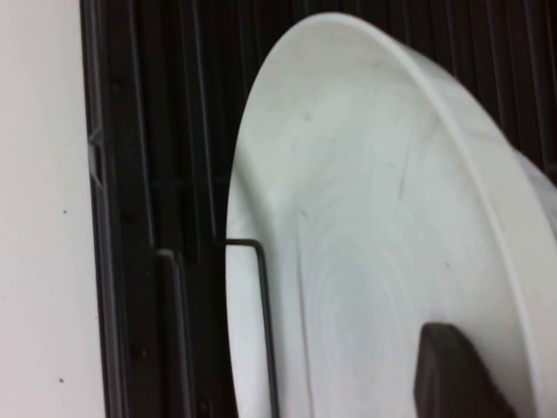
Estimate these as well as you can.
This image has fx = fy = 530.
is the surface at x=50, y=242 further away than 41 cm from cam
Reply YES or NO.
NO

Between the surface at x=43, y=178 and the surface at x=555, y=139, which is nearer the lens?
the surface at x=43, y=178

For this image, determine the depth of the surface at x=57, y=178. (Unit: centimetres)
roughly 26.0 cm

Checking: how far is the surface at x=75, y=360 from my camera right now (centimetres)?
roughly 25.8 cm

The surface at x=50, y=67 is less than 10 cm from camera, true? Reply YES or NO.
NO

Let me know the depth of the surface at x=224, y=322. (Unit: centimetres)
roughly 25.5 cm

